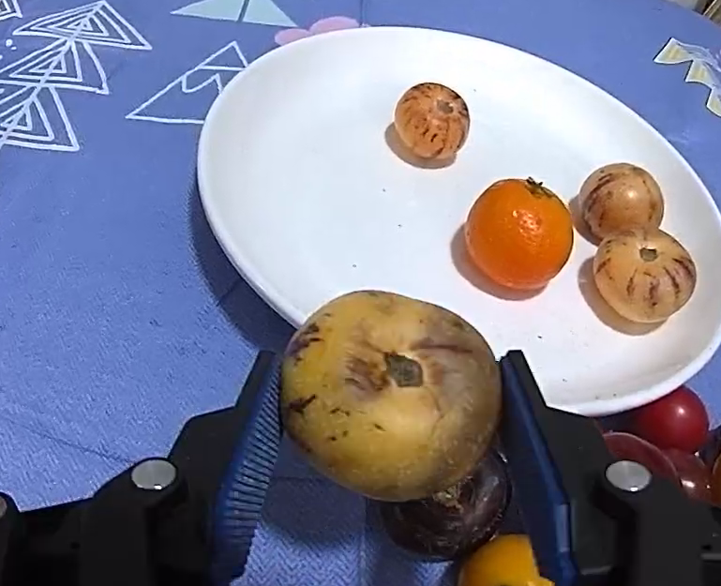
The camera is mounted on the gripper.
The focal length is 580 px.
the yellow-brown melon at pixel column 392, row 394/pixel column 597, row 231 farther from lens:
pixel column 597, row 231
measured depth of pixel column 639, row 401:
18 centimeters
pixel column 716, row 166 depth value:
36 centimeters
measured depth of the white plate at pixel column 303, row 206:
25 centimeters
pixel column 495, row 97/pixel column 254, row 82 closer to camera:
pixel column 254, row 82
